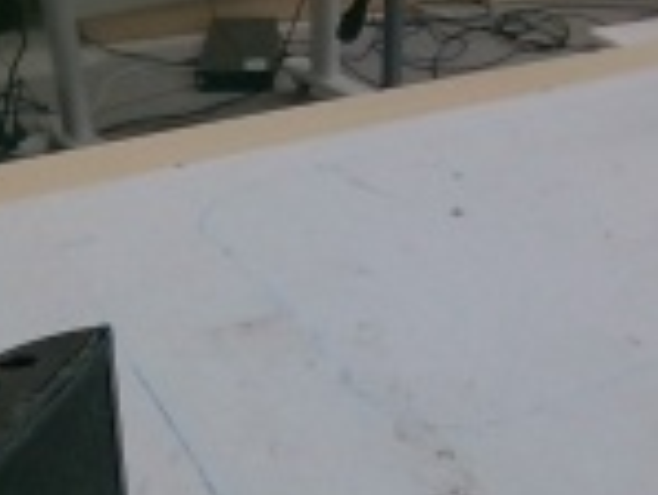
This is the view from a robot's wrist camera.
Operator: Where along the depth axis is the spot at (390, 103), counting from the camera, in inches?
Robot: 19.8 in
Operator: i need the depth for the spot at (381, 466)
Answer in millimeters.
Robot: 256 mm
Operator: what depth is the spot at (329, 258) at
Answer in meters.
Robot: 0.355 m
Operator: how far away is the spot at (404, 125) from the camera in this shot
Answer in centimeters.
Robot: 46.2 cm
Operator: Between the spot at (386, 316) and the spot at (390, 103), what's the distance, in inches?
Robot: 8.1 in
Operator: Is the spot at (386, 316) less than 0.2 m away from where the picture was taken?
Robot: nope
